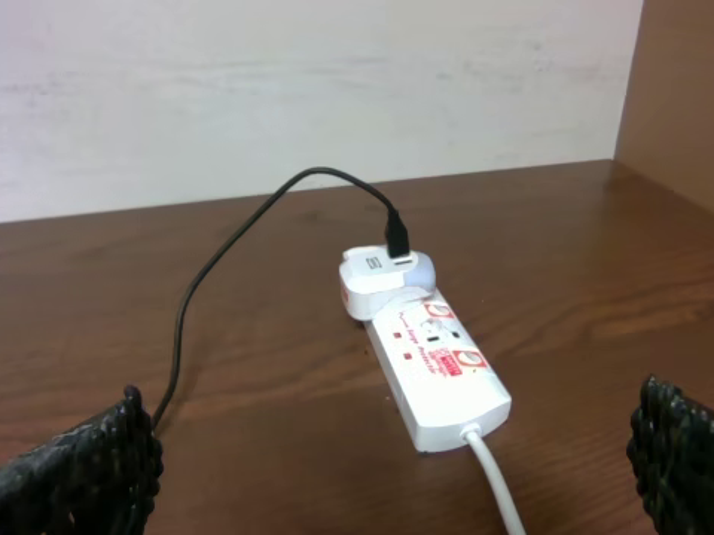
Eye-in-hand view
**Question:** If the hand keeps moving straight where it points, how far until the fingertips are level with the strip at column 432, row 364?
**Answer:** 183 mm

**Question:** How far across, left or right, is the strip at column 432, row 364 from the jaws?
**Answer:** 30 mm to the right

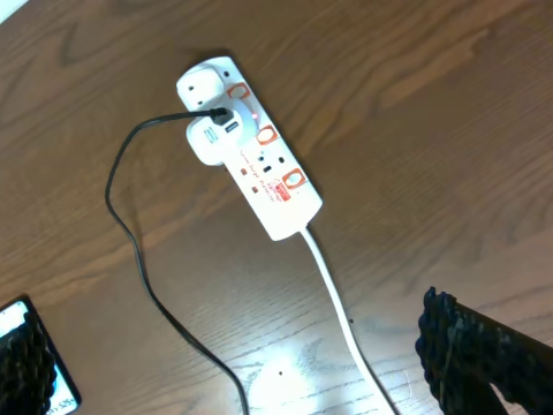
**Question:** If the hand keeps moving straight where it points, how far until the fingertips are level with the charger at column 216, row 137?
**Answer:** 286 mm

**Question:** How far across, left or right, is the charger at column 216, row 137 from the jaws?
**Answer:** 7 mm to the left

